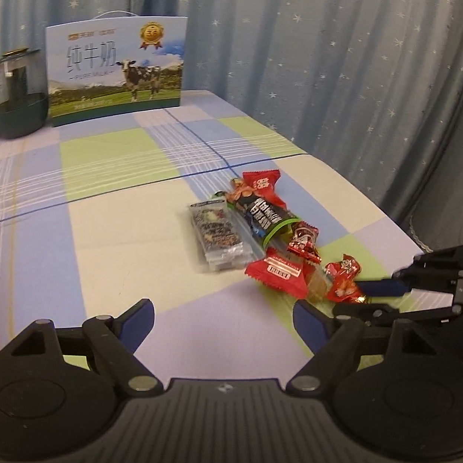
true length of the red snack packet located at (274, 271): 44 mm.
